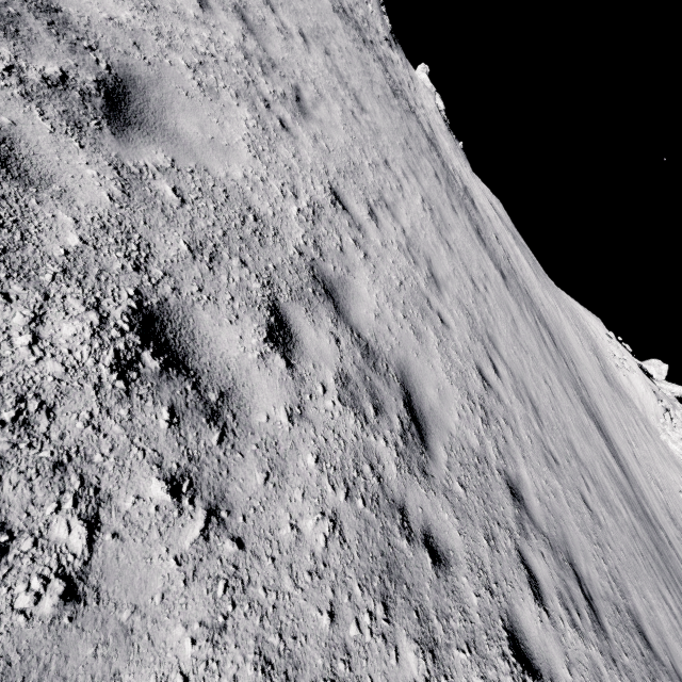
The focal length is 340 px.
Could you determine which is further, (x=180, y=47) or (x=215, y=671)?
(x=180, y=47)

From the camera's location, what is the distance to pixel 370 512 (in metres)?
2.64

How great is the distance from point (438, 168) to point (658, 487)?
28.2 metres

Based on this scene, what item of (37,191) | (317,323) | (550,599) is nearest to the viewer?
(37,191)

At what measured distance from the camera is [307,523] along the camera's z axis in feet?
7.14

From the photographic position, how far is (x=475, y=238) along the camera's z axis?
13.6 metres

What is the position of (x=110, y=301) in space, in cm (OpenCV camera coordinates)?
(-133, -23, 197)

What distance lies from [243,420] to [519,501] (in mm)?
4576

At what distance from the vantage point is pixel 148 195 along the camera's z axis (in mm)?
2613

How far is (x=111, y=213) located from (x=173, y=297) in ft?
2.26

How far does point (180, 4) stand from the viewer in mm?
4625

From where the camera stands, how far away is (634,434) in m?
28.8

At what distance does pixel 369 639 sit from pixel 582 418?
46.0 feet

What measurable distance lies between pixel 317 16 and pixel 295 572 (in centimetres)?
1421

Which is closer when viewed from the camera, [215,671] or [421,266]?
[215,671]

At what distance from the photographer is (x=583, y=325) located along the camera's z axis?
40094mm

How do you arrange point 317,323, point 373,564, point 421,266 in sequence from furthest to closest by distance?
point 421,266 > point 317,323 > point 373,564

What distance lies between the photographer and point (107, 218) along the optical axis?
2232 millimetres

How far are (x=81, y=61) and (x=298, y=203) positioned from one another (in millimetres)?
2314

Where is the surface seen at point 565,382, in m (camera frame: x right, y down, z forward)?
(9.15, 1.67, 13.91)

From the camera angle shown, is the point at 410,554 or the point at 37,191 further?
the point at 410,554

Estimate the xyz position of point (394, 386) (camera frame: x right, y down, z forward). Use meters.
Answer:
(0.62, 0.52, 3.95)

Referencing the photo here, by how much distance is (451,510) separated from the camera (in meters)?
3.48
